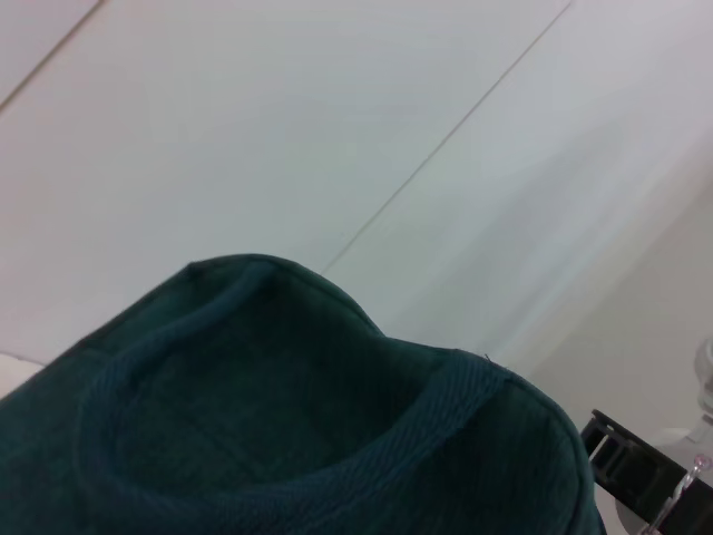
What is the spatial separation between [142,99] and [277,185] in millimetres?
158

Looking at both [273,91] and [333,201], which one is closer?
[273,91]

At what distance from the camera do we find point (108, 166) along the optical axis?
441mm

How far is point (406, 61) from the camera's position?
0.571 meters

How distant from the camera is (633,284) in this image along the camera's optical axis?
162.9 cm

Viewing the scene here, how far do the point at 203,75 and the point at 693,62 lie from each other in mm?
847

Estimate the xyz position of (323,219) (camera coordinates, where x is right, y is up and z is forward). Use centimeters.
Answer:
(-2.4, 4.9, 63.7)

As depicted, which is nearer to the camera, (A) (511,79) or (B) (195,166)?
(B) (195,166)

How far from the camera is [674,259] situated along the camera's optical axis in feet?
5.336

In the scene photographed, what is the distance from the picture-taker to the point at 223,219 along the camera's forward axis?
54.4cm

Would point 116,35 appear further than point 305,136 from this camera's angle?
No

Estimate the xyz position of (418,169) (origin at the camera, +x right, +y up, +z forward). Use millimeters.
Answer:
(71, 103, 694)

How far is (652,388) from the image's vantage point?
5.137 feet

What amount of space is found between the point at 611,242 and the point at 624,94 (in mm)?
486

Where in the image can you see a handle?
[427,426]

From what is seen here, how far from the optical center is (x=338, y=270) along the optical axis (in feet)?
2.345

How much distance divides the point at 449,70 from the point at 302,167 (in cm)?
16.9

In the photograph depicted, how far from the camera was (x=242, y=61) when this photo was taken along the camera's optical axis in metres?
0.459
